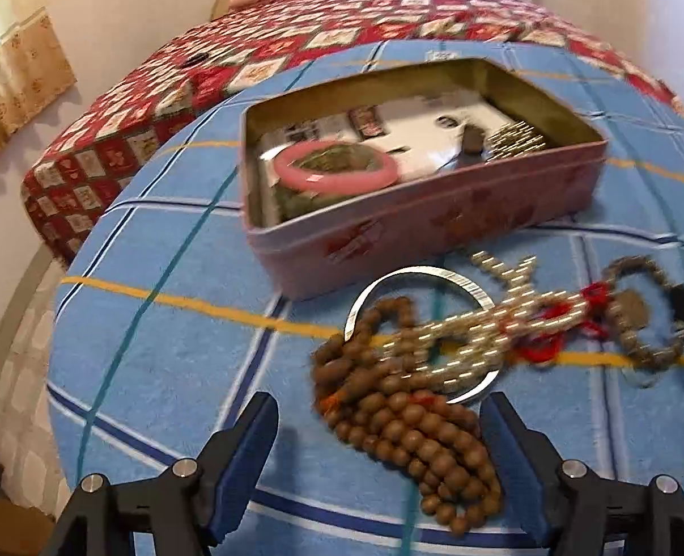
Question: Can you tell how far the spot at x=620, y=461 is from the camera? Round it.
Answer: 9 centimetres

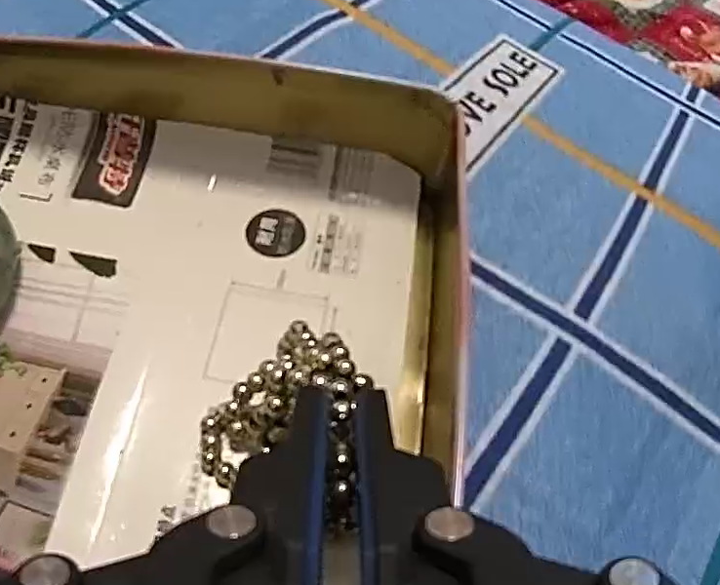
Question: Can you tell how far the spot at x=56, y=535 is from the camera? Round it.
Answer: 12 centimetres

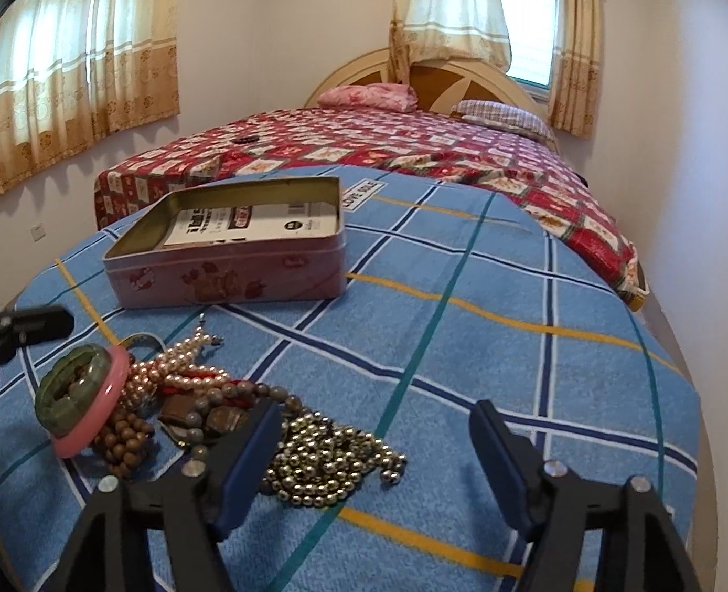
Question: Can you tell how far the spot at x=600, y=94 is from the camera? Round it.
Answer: 141 centimetres

